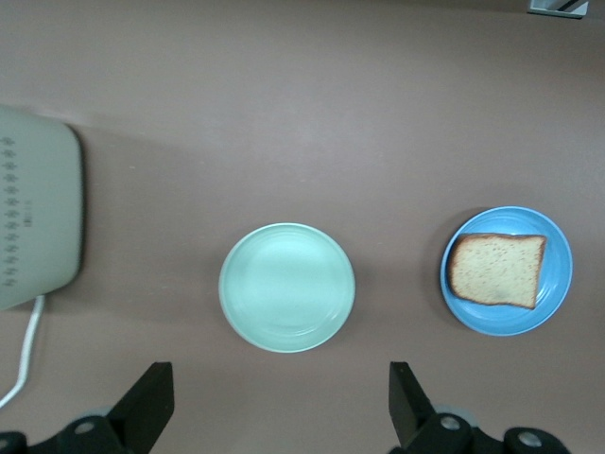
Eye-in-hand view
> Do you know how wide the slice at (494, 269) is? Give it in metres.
0.137
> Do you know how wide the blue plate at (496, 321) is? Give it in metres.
0.199
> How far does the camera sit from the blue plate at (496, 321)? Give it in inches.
22.1
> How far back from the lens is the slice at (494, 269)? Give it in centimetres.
54.0
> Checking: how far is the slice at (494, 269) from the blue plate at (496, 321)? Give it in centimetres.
8.7
